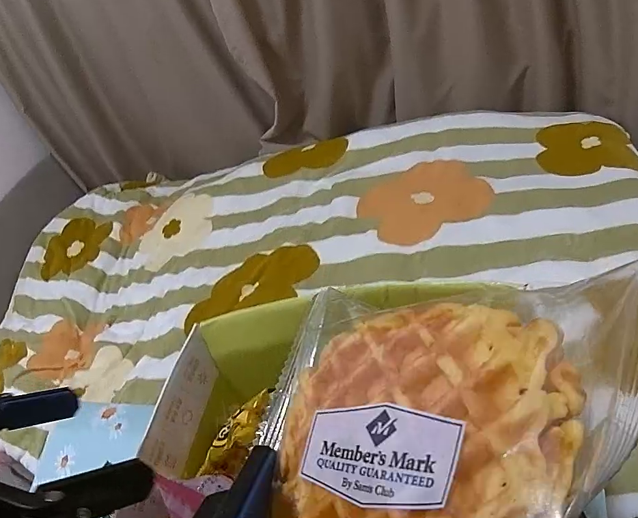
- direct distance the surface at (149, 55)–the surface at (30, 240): 0.78 meters
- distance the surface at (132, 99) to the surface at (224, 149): 0.43 meters
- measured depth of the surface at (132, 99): 1.39 meters
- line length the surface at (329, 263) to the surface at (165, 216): 0.67 meters
